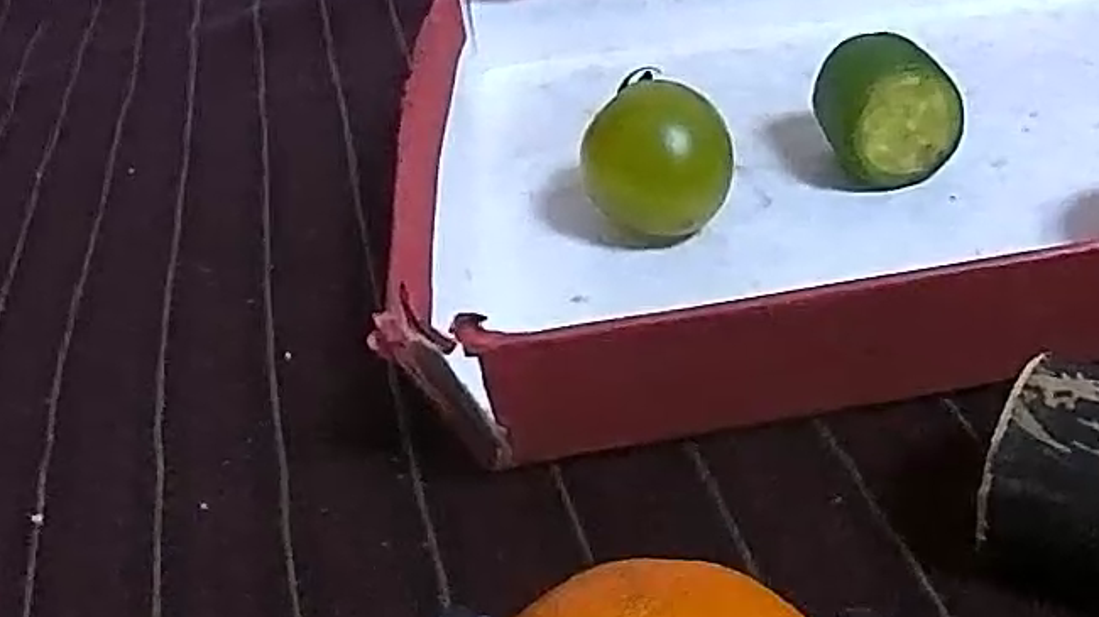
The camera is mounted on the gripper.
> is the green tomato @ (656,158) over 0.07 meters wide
no
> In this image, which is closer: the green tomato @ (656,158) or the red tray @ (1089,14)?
The green tomato is closer to the camera.
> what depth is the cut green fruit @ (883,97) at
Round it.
Approximately 29 centimeters.
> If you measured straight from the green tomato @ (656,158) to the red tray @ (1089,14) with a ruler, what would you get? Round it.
About 18 centimeters apart.
